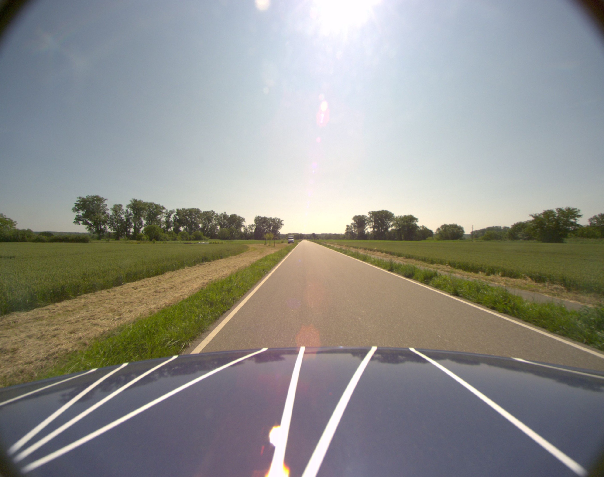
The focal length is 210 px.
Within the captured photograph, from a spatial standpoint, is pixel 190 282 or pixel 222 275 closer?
pixel 190 282

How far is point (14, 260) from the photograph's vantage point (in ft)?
51.1

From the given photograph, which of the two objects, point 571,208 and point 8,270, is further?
point 571,208

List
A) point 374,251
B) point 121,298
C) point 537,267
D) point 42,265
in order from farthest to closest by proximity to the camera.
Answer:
point 374,251 > point 42,265 > point 537,267 > point 121,298

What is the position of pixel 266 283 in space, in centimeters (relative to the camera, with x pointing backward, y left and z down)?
(-813, 140, 163)

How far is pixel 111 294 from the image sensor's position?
8.24 m

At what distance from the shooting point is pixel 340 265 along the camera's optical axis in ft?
42.6

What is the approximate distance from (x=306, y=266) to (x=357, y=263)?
3899 millimetres

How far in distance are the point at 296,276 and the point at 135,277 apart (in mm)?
7784

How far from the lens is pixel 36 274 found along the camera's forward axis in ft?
32.6

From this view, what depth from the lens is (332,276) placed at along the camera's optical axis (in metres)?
9.12

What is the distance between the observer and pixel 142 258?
1657cm

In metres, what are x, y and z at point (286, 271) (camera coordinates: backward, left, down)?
(-10.94, 0.84, 1.58)

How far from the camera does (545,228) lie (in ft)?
249

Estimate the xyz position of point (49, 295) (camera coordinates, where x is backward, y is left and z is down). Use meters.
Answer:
(-6.72, 8.05, 1.74)

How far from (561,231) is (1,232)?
199 m

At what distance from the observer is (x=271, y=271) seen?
10.9 m

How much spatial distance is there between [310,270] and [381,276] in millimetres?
3430

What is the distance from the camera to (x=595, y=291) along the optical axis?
7.09 m

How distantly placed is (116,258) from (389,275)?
1994 centimetres

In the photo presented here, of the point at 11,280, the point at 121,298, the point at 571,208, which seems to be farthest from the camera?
the point at 571,208

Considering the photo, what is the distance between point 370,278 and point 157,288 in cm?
891
